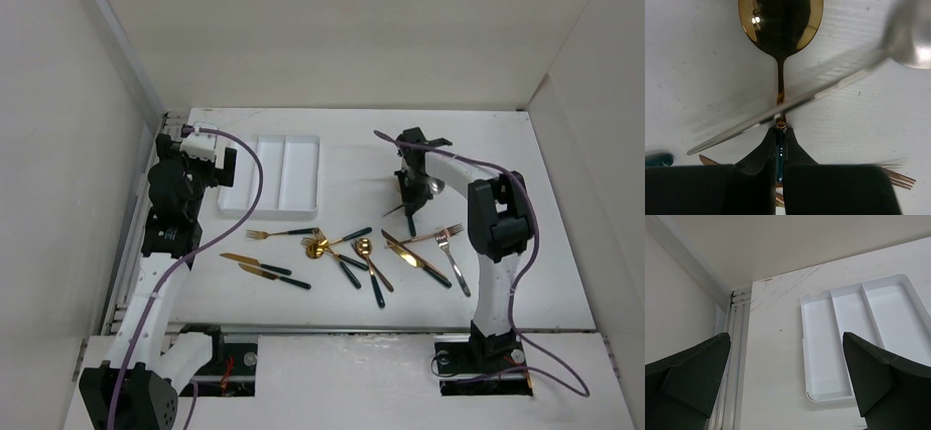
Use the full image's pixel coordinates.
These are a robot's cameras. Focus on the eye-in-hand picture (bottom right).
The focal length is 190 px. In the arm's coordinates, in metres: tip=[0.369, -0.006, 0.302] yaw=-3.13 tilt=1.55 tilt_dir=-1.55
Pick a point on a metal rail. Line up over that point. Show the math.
Metal rail: at (735, 342)
Where the gripper would land: (829, 411)
Gap right in the image ≈ -0.246 m
Gap up in the image ≈ 0.192 m
Image right, in the arm's axes = (cos(yaw), sin(yaw)) = (cos(-3.13), sin(-3.13)) = (-1.000, -0.012)
Image up, in the arm's axes = (-sin(yaw), cos(yaw)) = (0.012, -1.000)
Move = gap right · image right + gap up · image up = -0.246 · (-1.000, -0.012) + 0.192 · (0.012, -1.000) = (0.248, -0.189) m
New position = tip + move = (0.369, -0.006) + (0.248, -0.189) = (0.617, -0.195) m
Distance to move = √(0.248² + (-0.189)²) = 0.312 m
Lined up already (within 0.02 m)? 0.312 ≥ 0.02, so no
